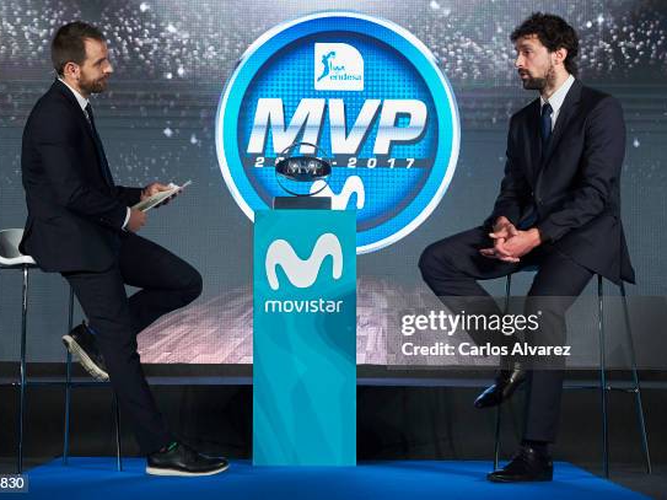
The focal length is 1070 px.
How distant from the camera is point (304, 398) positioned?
404 centimetres

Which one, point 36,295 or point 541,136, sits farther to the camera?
point 36,295

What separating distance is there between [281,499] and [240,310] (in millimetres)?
2482

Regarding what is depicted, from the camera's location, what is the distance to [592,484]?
371 centimetres

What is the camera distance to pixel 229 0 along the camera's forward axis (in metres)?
5.73

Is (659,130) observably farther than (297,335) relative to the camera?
Yes

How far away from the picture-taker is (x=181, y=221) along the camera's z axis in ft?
18.8

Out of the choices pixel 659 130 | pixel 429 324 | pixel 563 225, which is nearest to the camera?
pixel 563 225

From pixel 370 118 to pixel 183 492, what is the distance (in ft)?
9.33

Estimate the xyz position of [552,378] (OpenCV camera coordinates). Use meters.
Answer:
(0.75, 0.44, 3.67)

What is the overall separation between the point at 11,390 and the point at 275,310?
4.39 feet

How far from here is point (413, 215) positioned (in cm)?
572

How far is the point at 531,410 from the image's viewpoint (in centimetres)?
367

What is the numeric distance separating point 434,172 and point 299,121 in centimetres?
78

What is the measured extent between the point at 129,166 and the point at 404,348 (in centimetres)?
175

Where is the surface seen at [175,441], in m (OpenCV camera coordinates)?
(-0.57, 0.69, 3.82)

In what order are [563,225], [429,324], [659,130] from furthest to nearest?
[659,130]
[429,324]
[563,225]

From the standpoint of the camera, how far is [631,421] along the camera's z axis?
4466 millimetres

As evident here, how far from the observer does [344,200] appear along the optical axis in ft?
18.8

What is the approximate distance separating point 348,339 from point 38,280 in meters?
2.29

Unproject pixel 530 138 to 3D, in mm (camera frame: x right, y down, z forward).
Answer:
(762, -434, 4147)

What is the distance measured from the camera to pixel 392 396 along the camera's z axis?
4.46 m

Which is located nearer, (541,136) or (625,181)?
(541,136)
